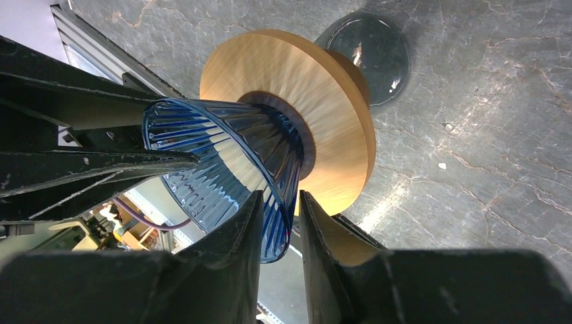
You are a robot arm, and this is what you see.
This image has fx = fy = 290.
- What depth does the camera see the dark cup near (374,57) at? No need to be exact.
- Close to 0.26 metres.
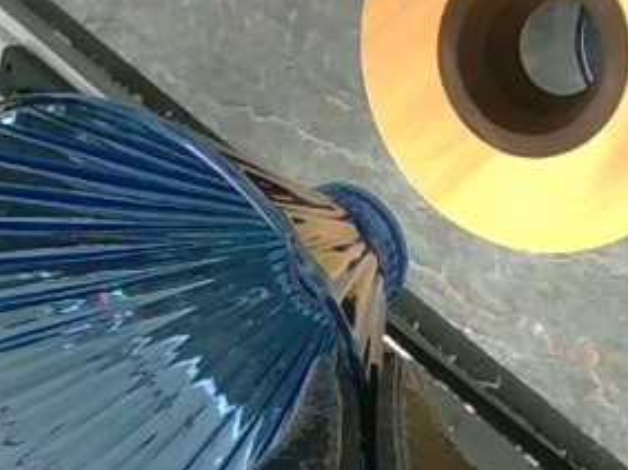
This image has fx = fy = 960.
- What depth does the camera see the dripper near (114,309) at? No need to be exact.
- Close to 0.18 metres.
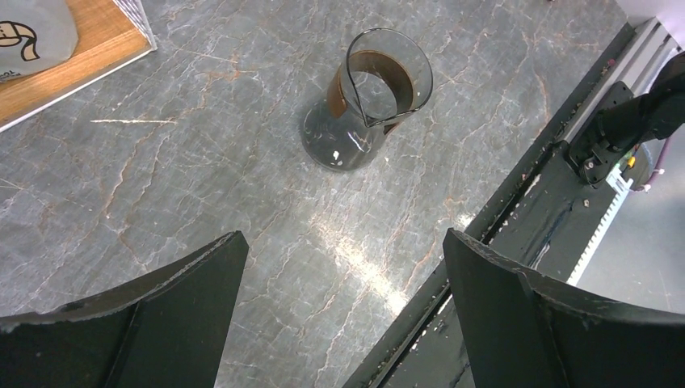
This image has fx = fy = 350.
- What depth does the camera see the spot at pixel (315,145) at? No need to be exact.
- Close to 0.37 metres.
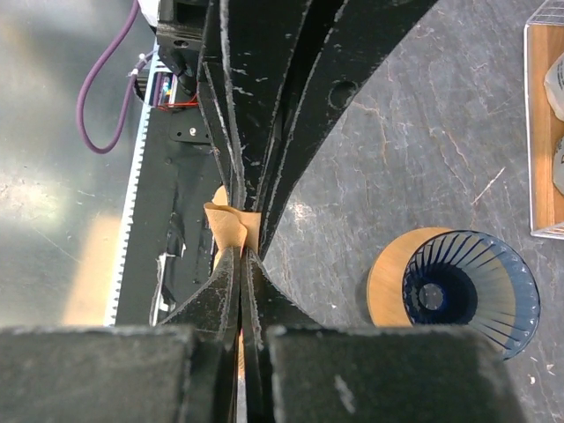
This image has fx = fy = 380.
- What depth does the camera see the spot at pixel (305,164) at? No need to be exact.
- Close to 0.13 metres.
